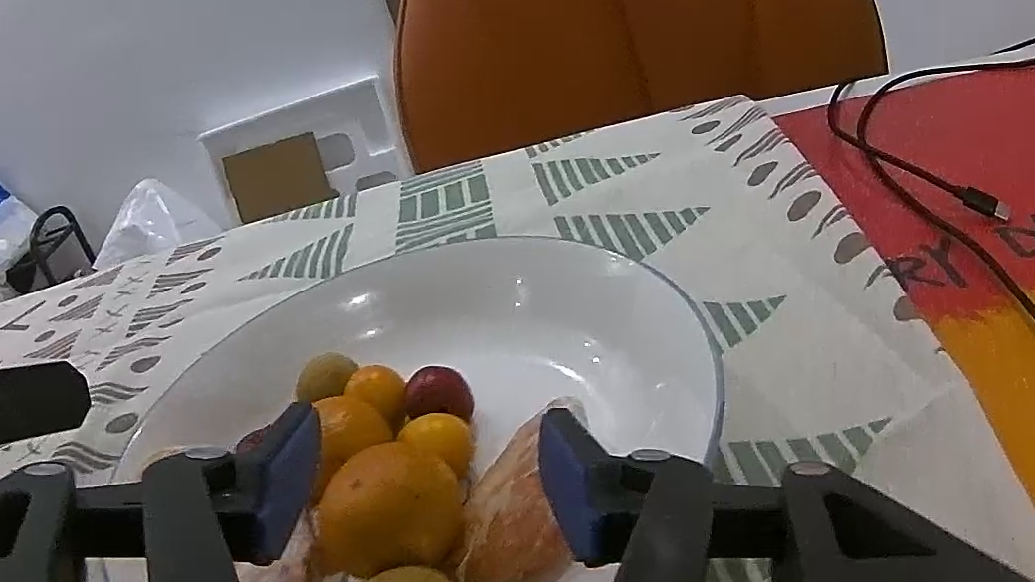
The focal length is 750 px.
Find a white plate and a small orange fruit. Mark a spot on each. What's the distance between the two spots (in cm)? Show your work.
White plate: pixel (540, 320), depth ≈ 27.7 cm
Small orange fruit: pixel (441, 432), depth ≈ 22.9 cm
Gap in the image plane ≈ 4.9 cm
Depth gap = 27.7 - 22.9 = 4.8 cm
Total distance = √(gap in the image plane² + depth gap²) = √(4.9² + 4.8²) = 6.9 cm
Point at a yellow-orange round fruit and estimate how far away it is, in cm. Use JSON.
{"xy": [391, 508], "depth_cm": 19.3}
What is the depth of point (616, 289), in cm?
25.6
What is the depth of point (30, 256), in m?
1.79
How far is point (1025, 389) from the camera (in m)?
0.18
